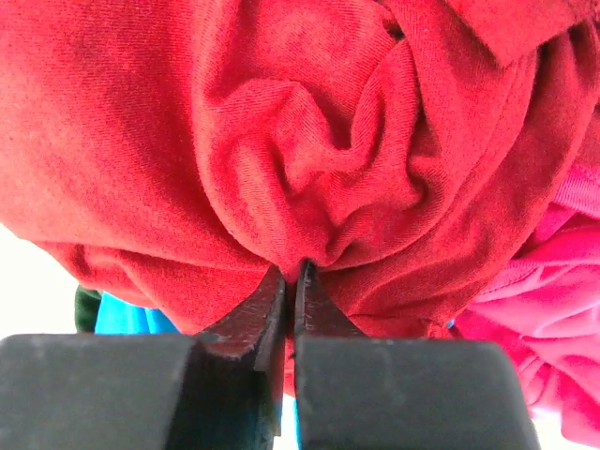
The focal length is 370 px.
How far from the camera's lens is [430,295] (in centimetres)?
13.7

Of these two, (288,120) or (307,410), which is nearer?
(307,410)

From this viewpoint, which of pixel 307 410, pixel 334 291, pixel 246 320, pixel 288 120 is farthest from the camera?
pixel 334 291

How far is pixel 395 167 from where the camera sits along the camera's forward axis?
0.107m

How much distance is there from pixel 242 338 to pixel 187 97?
0.252ft

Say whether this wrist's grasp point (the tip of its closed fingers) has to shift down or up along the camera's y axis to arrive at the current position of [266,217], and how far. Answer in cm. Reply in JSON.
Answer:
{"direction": "up", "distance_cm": 2.0}

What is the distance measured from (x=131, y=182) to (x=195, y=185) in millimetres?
20

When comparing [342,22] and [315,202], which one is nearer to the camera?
[342,22]

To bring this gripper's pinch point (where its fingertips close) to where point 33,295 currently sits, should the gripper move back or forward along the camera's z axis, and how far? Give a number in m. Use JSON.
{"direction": "forward", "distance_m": 0.145}

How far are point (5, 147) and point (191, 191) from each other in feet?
0.199

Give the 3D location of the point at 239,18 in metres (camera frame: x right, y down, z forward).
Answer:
(-0.019, -0.057, 0.101)

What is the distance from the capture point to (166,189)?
11.9 centimetres

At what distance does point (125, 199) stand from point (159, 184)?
0.012m

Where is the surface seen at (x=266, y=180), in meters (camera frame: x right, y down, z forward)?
(-0.012, -0.013, 0.113)

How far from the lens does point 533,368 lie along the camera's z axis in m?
0.173

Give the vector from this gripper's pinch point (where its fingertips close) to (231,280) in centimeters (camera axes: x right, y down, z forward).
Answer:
(-2.4, 0.3, -0.8)

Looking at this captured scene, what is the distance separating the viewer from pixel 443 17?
0.317 ft

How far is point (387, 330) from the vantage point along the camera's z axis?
14.0cm

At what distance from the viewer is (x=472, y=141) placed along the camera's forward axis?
0.106 m

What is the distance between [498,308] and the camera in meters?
0.159

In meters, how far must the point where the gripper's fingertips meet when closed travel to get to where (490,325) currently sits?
0.098

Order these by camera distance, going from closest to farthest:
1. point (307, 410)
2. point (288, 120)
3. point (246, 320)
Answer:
1. point (307, 410)
2. point (246, 320)
3. point (288, 120)

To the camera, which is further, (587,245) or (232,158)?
(587,245)

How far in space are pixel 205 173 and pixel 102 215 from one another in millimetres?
38

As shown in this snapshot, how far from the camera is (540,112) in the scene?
0.119m

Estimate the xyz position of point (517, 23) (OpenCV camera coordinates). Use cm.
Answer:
(5.4, -5.2, 9.5)

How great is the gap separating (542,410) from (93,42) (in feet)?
0.793
